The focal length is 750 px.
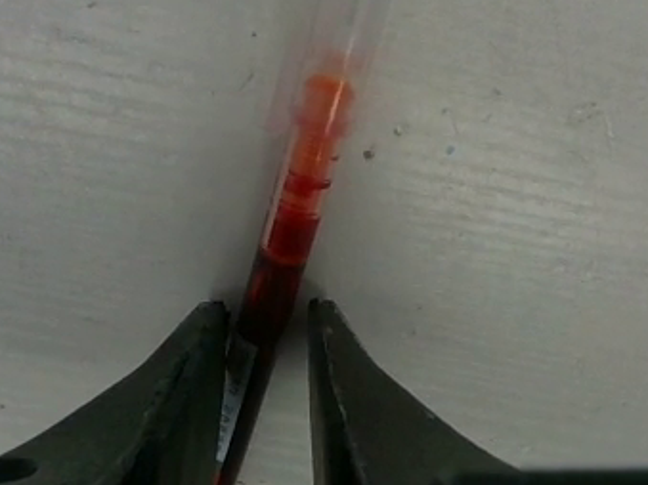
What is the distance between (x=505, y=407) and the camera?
0.164 meters

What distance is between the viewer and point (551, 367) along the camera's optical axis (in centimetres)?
16.0

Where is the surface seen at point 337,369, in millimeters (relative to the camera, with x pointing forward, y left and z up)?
(109, -2, -18)

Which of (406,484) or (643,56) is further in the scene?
(643,56)

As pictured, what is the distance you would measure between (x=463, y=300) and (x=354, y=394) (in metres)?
0.058

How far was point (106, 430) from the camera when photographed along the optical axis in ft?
0.283

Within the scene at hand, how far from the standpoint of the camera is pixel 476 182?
0.461 ft

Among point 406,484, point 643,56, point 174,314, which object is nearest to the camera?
point 406,484

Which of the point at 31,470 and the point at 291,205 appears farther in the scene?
the point at 291,205

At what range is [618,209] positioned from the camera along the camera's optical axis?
5.65 inches

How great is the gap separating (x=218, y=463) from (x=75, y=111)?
0.081 metres

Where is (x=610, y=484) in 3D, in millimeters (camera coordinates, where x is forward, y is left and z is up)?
(36, -14, -11)

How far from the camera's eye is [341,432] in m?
0.090

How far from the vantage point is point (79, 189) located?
140mm

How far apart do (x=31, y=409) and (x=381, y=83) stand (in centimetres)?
10.2

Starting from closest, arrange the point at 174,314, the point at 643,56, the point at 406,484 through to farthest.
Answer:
the point at 406,484 < the point at 643,56 < the point at 174,314

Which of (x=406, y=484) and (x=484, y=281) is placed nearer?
(x=406, y=484)

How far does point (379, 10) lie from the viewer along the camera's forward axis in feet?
0.413

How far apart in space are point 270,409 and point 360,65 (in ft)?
0.250

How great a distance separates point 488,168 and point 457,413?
57mm

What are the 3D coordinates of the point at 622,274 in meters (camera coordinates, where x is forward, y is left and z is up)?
(0.150, -0.060, -0.006)

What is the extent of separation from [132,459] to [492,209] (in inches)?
3.47

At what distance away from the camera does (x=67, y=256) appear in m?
0.146
